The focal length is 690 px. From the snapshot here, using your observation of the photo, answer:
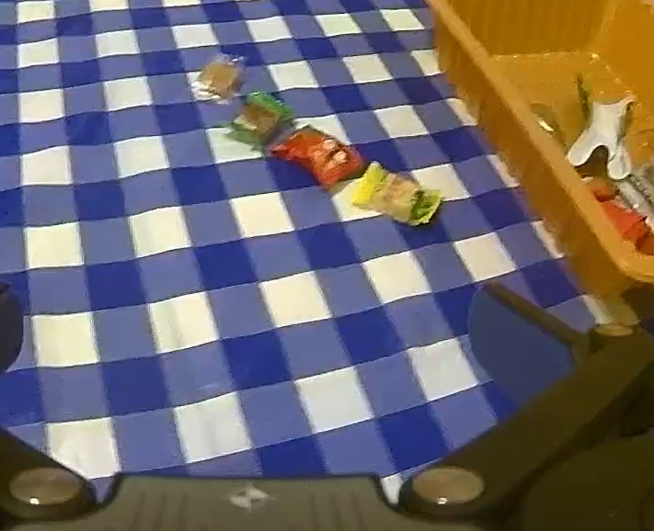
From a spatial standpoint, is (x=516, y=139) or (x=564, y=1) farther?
(x=564, y=1)

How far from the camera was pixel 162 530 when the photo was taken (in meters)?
0.059

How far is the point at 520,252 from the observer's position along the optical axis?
0.380 meters

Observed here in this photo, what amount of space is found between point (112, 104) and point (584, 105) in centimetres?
31.9

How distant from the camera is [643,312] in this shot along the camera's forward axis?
365 millimetres

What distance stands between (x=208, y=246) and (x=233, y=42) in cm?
18.4

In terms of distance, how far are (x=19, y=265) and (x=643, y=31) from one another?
474 millimetres

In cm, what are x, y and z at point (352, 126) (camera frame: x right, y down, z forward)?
(1.7, -8.7, 42.5)

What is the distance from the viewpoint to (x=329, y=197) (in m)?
0.383

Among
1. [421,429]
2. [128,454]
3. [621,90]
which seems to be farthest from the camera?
[621,90]

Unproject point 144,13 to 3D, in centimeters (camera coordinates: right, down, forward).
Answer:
(-13.3, -18.3, 46.4)

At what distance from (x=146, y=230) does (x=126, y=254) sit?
1.9 centimetres

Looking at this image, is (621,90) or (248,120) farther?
(621,90)

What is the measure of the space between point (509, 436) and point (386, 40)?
45.6cm

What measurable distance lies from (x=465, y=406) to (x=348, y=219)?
0.407 ft

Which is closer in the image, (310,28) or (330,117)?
(330,117)

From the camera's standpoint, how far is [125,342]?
307mm

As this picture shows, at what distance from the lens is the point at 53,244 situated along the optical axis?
1.087 ft

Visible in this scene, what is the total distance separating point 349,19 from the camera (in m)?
0.500

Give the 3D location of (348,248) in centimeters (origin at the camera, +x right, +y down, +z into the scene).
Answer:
(1.1, -0.9, 36.3)

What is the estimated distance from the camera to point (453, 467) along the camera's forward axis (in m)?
0.070

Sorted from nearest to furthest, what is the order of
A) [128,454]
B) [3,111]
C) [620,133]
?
1. [128,454]
2. [3,111]
3. [620,133]

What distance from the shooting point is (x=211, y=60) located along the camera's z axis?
442 millimetres
